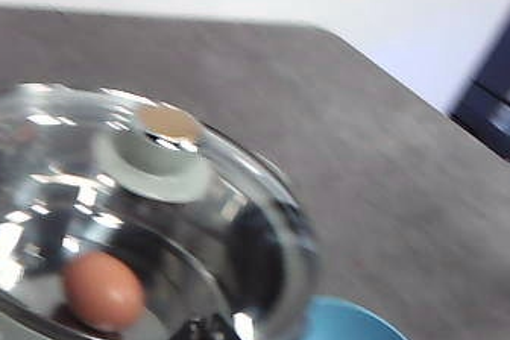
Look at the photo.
To tow the lid toward the nearer side edge of the picture, do you pull it right?
A) yes
B) no
-> B)
To turn away from the brown egg located at <105, 292>, should the wrist camera pan right or left?
A) right
B) left
-> A)
If the robot turned its wrist camera as little as possible so that the brown egg located at <105, 292> just slipped out of view, would it turn left or right?
A) left
B) right
-> B)
If this image were split down the middle into two tiles, which tile would lack the lid, left or right?
A) left
B) right
-> B)
Reading the image from its top edge downward, does the brown egg located at <105, 292> come after the lid?
A) no
B) yes
-> B)
